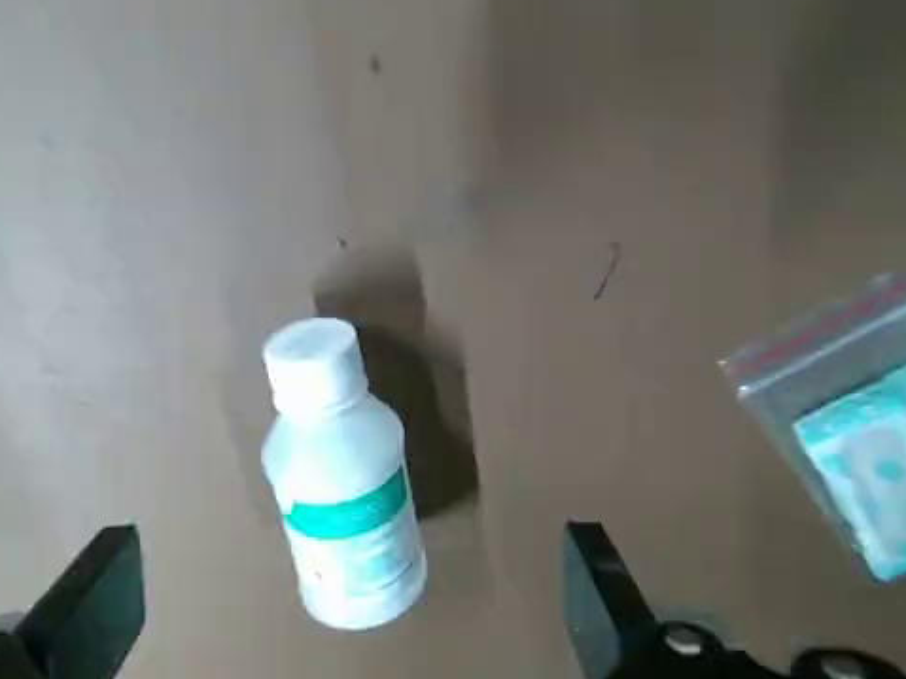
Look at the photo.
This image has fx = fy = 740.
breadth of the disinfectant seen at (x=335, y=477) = 4.3cm
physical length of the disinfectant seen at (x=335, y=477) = 10.5cm
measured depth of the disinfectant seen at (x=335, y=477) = 22.3cm
